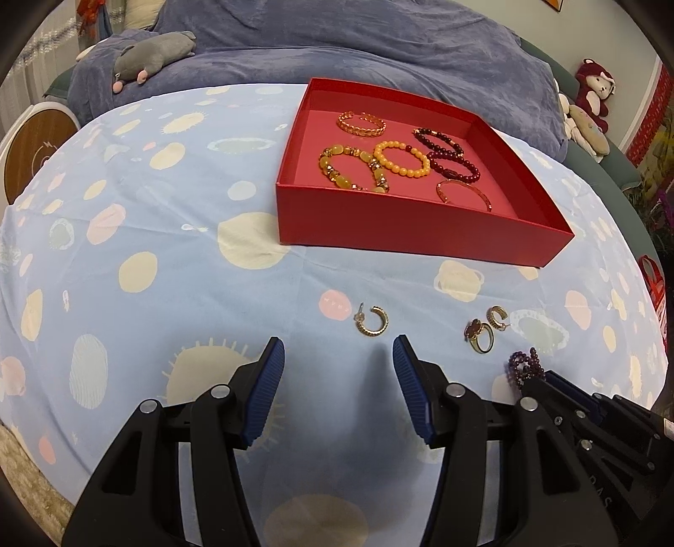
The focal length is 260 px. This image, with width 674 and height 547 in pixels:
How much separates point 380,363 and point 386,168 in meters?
0.180

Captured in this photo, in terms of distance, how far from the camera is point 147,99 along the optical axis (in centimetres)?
32.8

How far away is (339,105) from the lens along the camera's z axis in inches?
11.28

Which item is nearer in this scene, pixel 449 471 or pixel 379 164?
pixel 449 471

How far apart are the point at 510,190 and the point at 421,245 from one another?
17.5 centimetres

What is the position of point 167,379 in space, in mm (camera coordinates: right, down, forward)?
(-91, 57, 108)

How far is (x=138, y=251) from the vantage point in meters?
0.146

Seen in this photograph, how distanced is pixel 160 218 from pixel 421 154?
26.0cm

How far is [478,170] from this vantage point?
0.878 ft

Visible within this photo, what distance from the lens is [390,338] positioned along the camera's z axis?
141 mm

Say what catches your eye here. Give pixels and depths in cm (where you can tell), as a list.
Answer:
- grey plush toy [152, 55]
- red box [400, 236]: 15.9 cm
- blue blanket [337, 46]
- round wooden panel [34, 147]
- gold hoop earring [373, 322]
- strand [522, 366]

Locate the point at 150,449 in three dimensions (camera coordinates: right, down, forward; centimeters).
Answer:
(-5.2, 4.9, 4.5)

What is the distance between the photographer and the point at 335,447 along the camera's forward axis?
0.105 m

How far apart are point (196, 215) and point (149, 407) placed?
0.146 metres

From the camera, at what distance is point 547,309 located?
167mm

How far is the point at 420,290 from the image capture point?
6.31 inches

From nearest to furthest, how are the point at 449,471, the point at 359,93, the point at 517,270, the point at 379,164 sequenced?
the point at 449,471, the point at 517,270, the point at 379,164, the point at 359,93

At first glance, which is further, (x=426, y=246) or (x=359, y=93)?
(x=359, y=93)
